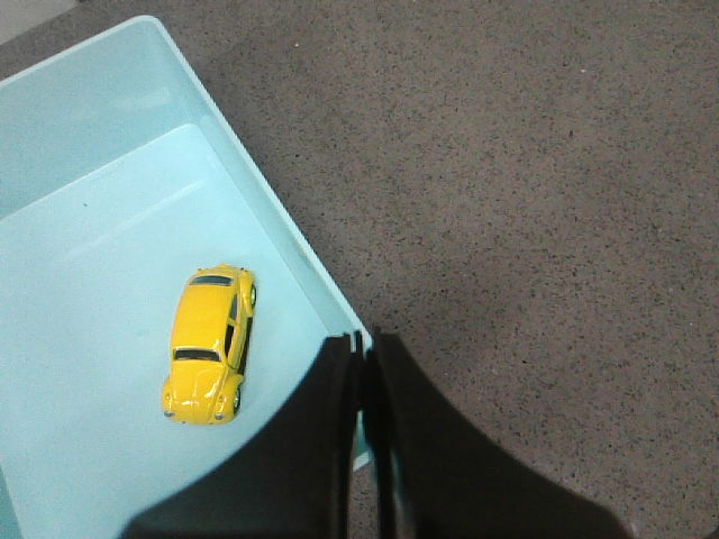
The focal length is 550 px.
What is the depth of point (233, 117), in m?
0.466
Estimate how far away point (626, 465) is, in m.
0.333
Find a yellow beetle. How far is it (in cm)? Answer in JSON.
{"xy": [216, 309], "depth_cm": 34.8}
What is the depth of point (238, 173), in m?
0.378
